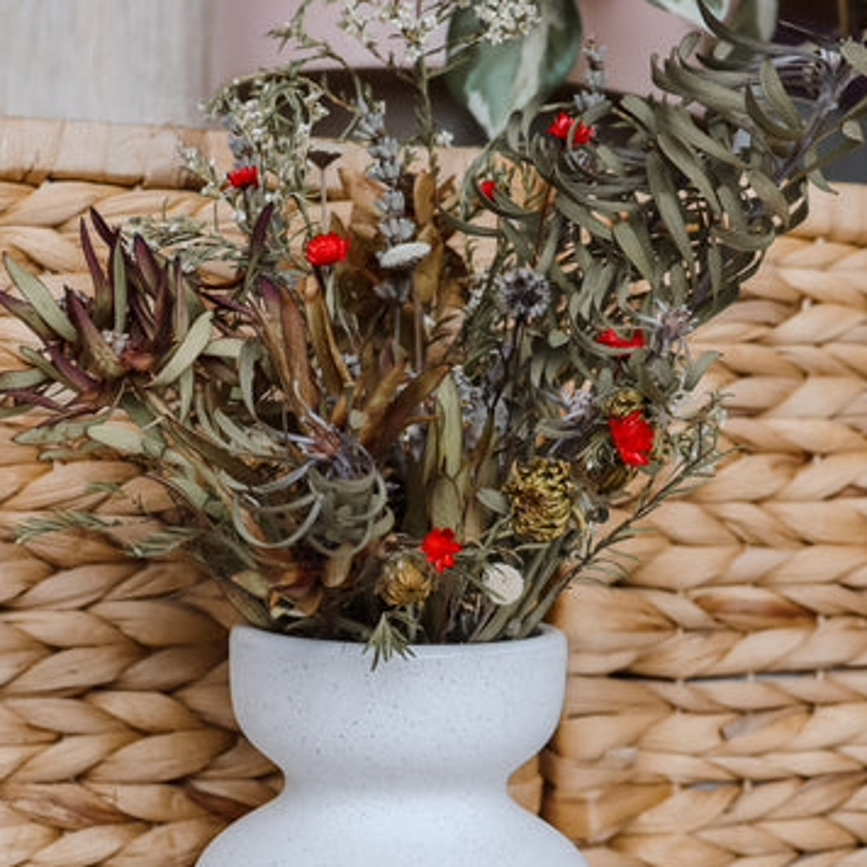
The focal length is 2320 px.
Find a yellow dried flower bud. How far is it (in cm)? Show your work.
Location: (541, 500)
Edge pixels: (537, 539), (546, 461)
Span in pixels = sqrt((546 - 537)^2 + (539 - 461)^2) = 79 px
Real span: about 2.1 cm
Depth = focal length * real span / span in pixels = 2320 * 2.1 / 79 = 61.7 cm
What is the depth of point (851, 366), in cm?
86.3
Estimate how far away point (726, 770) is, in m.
0.86
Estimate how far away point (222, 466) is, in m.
0.62
